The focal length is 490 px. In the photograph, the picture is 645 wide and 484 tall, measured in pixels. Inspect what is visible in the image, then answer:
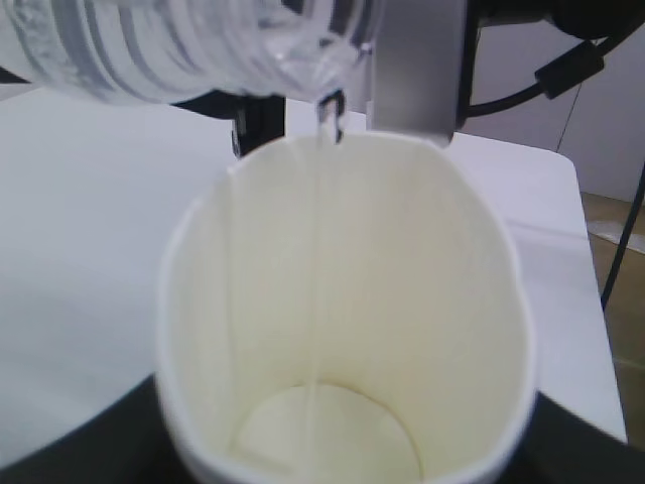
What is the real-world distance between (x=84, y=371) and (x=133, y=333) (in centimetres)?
3.0

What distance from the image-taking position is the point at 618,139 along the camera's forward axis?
183.2cm

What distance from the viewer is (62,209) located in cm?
35.5

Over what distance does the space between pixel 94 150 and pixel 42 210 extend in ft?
0.327

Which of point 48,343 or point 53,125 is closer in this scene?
point 48,343

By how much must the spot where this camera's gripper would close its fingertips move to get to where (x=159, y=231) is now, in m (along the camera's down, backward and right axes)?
(-0.028, -0.220, -0.114)

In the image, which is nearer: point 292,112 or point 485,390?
point 485,390

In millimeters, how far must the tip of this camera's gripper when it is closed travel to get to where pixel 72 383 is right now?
170

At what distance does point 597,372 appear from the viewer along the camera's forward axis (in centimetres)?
26.6

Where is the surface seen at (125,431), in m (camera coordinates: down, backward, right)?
(0.030, -0.074, -0.029)

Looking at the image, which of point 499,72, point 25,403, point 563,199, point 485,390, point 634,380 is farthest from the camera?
point 499,72

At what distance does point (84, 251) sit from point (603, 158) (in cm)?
199.5

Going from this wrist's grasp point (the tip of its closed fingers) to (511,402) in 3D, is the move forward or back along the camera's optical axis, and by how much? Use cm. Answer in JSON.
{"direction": "back", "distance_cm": 4.0}

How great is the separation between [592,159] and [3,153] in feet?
6.466

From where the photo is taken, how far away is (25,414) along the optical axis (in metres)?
0.219

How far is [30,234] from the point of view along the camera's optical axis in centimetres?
32.7

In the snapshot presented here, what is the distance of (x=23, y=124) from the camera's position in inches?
18.39

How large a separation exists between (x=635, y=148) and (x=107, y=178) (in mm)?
1964

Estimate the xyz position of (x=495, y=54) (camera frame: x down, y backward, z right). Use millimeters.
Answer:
(-594, -1739, 602)

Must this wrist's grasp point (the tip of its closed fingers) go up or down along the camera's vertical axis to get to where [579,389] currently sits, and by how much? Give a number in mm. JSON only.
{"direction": "down", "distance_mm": 52}

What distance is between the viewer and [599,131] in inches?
72.31

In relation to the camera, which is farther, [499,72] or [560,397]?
[499,72]

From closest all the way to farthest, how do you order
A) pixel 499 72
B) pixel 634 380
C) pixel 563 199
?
pixel 563 199 < pixel 634 380 < pixel 499 72

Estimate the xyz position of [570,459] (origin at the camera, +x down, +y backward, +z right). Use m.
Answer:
(0.030, -0.065, 0.032)

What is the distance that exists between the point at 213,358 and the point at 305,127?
0.436 m

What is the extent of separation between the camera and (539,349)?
276mm

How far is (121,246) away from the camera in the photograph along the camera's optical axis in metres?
0.324
